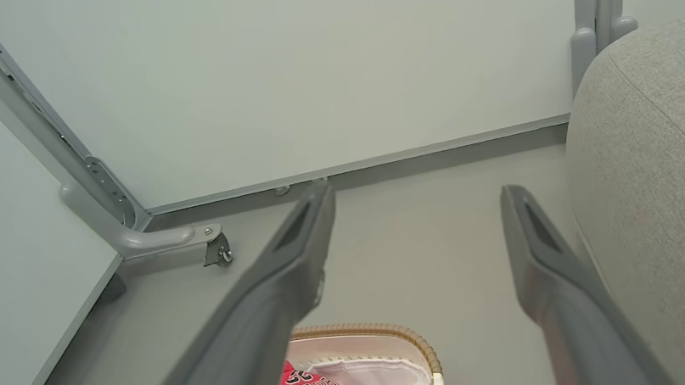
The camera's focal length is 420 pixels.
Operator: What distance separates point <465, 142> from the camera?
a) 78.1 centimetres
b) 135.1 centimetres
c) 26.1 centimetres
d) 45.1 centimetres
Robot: a
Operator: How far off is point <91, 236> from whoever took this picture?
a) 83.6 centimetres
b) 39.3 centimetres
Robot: a
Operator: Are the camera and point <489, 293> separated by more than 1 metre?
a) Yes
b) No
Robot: b
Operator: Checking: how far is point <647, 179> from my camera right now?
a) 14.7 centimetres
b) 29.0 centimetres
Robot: b
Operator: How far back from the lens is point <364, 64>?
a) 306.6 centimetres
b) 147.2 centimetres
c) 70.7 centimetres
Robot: c
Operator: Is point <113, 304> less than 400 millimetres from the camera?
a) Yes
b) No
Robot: b
